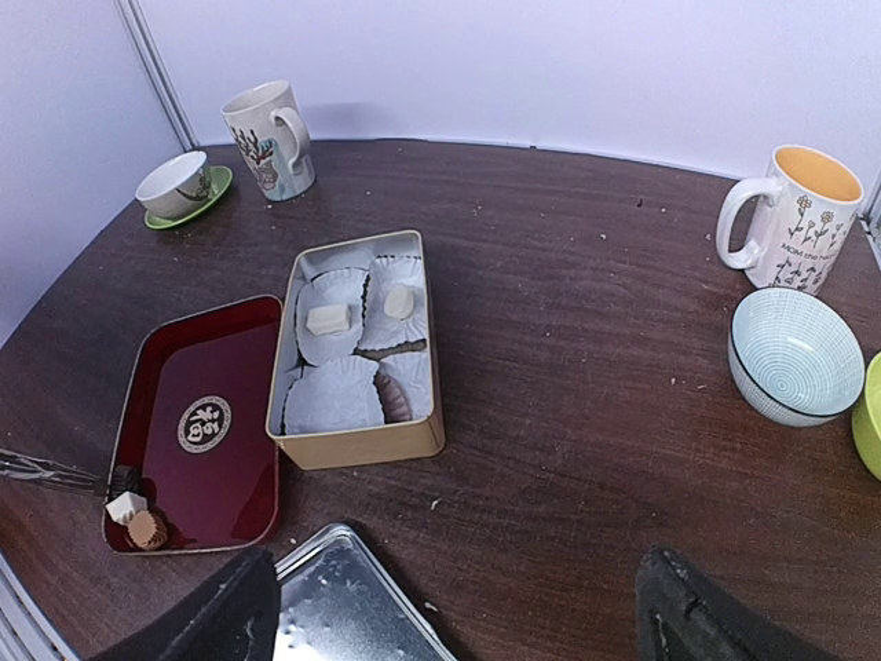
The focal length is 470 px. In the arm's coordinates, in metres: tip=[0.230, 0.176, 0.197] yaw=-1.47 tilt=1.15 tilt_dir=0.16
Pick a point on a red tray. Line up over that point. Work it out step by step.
Red tray: pixel (197, 441)
Where the gripper would land: (500, 636)
Gap right in the picture: about -0.241 m
Gap up in the picture: about 0.141 m
Picture right, in the arm's axes = (cos(yaw), sin(yaw)) = (cos(-1.47), sin(-1.47)) = (0.101, -0.995)
Picture up, in the arm's axes = (-sin(yaw), cos(yaw)) = (0.995, 0.101)
Move = gap right * picture right + gap up * picture up = -0.241 * (0.101, -0.995) + 0.141 * (0.995, 0.101) = (0.116, 0.254) m
Target = tip + move = (0.230, 0.176) + (0.116, 0.254) = (0.346, 0.430) m
Length of the move = sqrt(0.116^2 + 0.254^2) = 0.279 m
Lined up before moving (within 0.02 m)? 0.279 >= 0.02, so no
